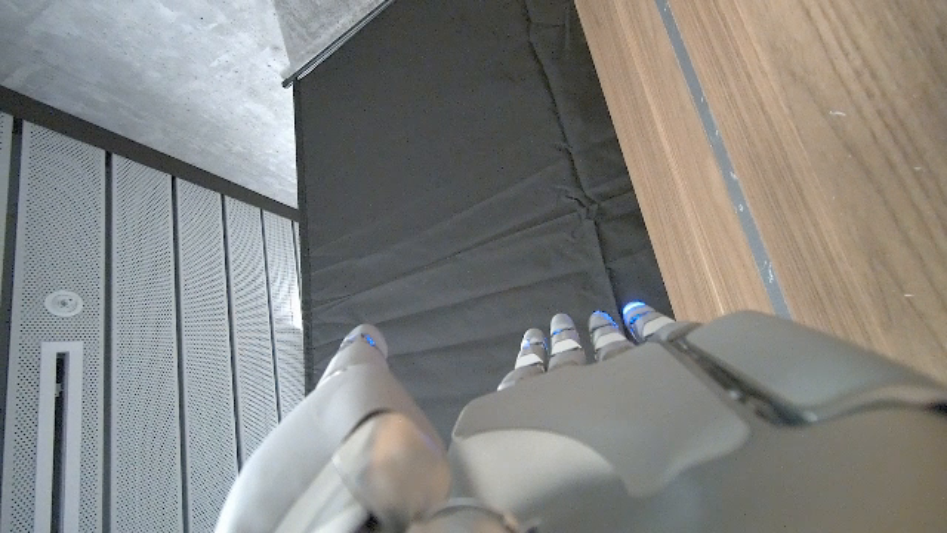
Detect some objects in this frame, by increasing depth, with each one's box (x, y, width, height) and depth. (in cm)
1. brown wooden panel: [577, 0, 195, 321], 33.7 cm
2. black fabric curtain: [294, 0, 376, 437], 75.6 cm

